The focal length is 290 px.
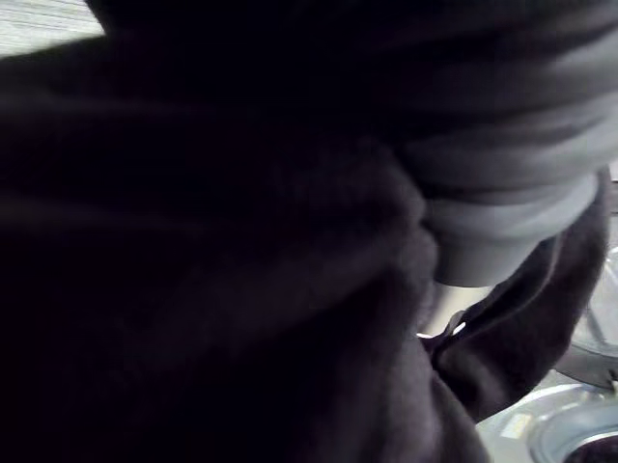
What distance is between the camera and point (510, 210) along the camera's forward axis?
0.201 ft

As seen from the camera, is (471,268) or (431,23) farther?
(471,268)

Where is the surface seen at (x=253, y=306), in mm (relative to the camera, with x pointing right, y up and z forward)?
(-11, -11, 49)

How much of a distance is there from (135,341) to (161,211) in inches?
0.86

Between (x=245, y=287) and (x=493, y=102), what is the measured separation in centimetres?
5.0

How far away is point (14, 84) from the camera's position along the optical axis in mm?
52

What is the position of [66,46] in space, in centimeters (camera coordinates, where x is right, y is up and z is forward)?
(-5.0, 3.9, 5.7)

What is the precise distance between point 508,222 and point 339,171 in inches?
1.48

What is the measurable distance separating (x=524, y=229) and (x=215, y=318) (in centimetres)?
7.0

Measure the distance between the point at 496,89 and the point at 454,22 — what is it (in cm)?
1.2

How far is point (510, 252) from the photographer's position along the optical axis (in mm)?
66

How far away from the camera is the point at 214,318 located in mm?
62

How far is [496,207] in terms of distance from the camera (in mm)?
61

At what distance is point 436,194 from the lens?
6.2 cm

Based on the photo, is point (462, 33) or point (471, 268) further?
point (471, 268)

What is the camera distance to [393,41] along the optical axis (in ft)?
0.146

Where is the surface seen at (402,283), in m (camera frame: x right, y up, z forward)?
(0.017, -0.008, 0.056)

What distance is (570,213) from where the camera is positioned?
63 millimetres

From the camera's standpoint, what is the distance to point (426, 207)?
0.064 m

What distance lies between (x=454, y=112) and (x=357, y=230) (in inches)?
0.99
